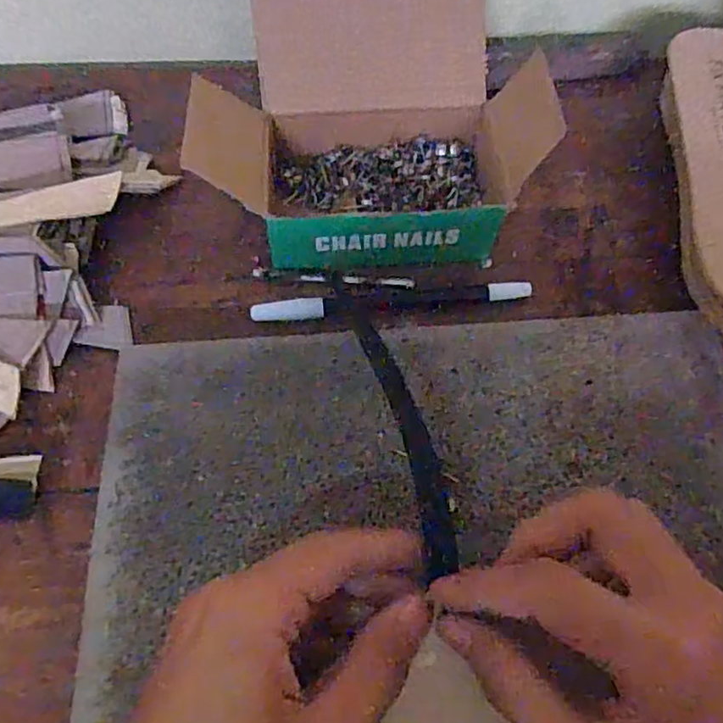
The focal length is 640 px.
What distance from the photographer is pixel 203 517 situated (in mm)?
276

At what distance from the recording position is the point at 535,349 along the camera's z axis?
0.311 m

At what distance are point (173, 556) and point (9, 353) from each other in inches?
4.86

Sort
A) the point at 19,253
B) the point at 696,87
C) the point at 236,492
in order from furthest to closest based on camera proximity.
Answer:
the point at 696,87 > the point at 19,253 > the point at 236,492

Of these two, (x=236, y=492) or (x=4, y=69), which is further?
(x=4, y=69)

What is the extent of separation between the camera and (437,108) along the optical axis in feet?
1.123

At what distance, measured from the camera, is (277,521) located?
0.276 meters

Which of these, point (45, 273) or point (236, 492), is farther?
point (45, 273)

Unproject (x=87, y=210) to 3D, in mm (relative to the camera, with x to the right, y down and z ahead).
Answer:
(-135, -75, 315)

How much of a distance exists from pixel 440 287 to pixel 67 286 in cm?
18.5

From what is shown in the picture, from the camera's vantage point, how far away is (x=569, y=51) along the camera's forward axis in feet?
1.309

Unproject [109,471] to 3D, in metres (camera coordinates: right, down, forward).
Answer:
(-0.109, 0.047, 0.283)

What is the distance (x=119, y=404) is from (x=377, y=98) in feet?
0.677

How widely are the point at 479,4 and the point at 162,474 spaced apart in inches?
10.80

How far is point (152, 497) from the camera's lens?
0.279m

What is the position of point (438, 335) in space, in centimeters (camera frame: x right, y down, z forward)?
(3.8, -1.3, 31.5)

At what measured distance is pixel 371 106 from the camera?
1.124 ft

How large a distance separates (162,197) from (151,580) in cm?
19.2

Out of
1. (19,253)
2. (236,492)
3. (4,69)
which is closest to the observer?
(236,492)

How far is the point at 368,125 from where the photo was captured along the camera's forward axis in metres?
0.348

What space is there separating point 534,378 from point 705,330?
9.3 cm

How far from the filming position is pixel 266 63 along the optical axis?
12.66 inches

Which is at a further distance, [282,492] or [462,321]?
[462,321]
